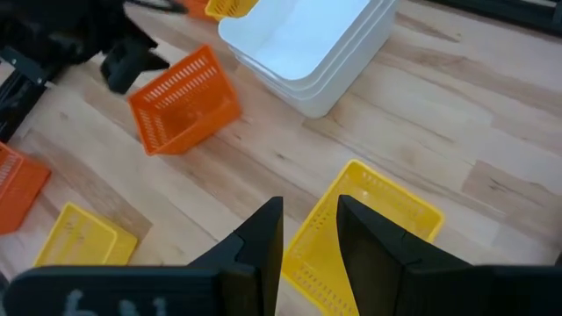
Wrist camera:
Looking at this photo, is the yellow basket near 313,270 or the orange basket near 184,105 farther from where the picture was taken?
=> The orange basket.
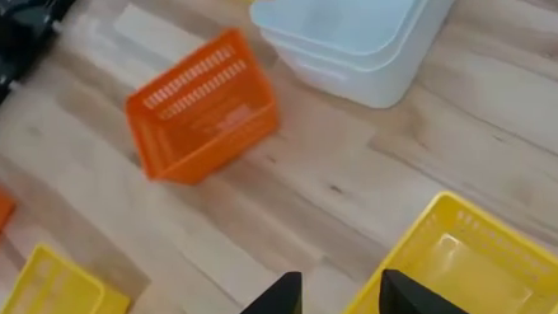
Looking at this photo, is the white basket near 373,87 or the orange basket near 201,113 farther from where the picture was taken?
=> The orange basket.
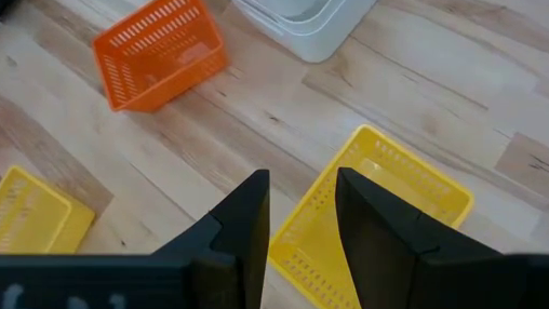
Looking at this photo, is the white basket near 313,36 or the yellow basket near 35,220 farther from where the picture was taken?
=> The yellow basket.
